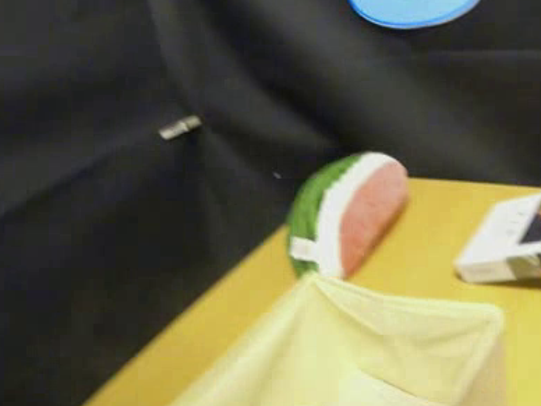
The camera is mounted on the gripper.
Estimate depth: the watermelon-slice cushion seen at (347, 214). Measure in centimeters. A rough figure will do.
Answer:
About 65 cm
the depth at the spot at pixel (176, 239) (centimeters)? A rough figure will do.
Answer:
About 106 cm
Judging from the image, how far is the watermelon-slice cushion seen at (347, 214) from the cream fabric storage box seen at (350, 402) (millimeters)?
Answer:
About 308 mm
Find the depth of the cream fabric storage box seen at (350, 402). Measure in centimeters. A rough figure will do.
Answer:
About 45 cm
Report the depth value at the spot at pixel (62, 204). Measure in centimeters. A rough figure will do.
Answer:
About 92 cm
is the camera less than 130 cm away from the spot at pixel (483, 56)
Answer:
Yes
